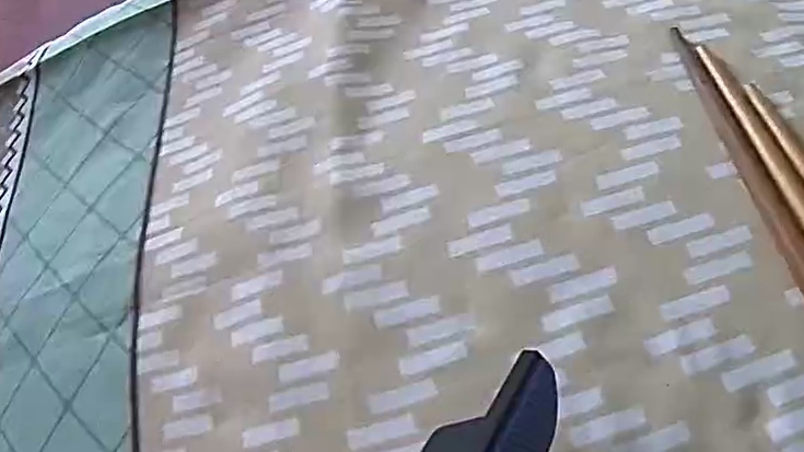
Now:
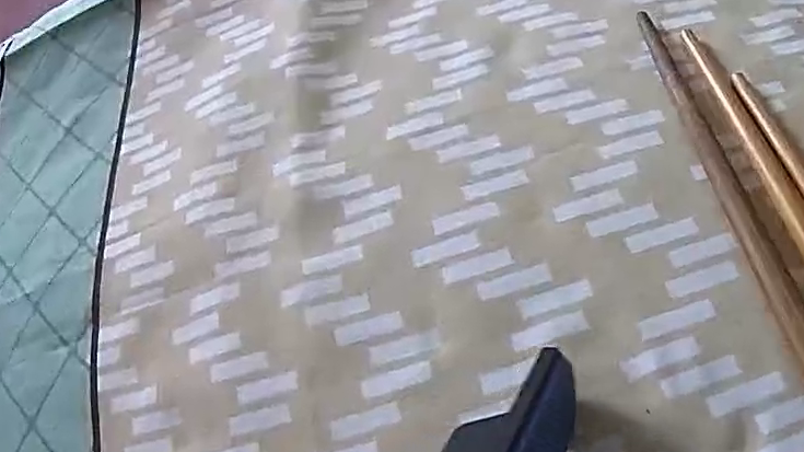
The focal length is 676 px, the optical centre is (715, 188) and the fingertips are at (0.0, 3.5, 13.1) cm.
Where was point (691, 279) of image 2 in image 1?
[708, 268]
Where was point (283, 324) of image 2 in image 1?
[324, 309]
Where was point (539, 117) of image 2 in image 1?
[566, 123]
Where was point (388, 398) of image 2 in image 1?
[425, 376]
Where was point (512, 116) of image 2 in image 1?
[541, 123]
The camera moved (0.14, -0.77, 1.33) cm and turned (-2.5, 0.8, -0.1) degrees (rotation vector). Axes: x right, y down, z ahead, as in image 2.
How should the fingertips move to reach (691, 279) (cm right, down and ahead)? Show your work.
Same point in image 1: (708, 268)
Lens distortion: small
Without the rotation = (708, 268) rotated by (2.5, -0.8, 0.1) degrees = (698, 238)
Shift in y = 238 - 279 = -41 px
Pixels from centre = 238 - 188 = 50 px
Depth = (focal length × move down - pixels from centre × move ahead) / shift = (676 × (-0.77) - 50 × 1.33) / (-41) = (-520.52 - 66.5) / (-41) = -587.02 / (-41) = 14.3 cm
Right of the camera = (x - centre x) × depth / focal length = (691 - 715) × 14.3 / 676 = -0.5 cm
Down from the camera = (y - centre y) × depth / focal length = (279 - 188) × 14.3 / 676 = 1.9 cm
From the fingertips = (right, down, depth) - fingertips = (-0.5, 1.9, 14.3) - (0.0, 3.5, 13.1) = (-0.5, -1.6, 1.2) cm
Between the fingers? no
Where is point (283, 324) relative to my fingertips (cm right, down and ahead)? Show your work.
Same point in image 1: (324, 309)
Lens distortion: too large to triangulate
Estimated depth ≈ 12.6 cm
Right of the camera ≈ -9.6 cm
Down from the camera ≈ 3.0 cm
From the fingertips = (right, down, depth) - fingertips = (-9.6, 3.0, 12.6) - (0.0, 3.5, 13.1) = (-9.6, -0.5, -0.5) cm
Between the fingers? no
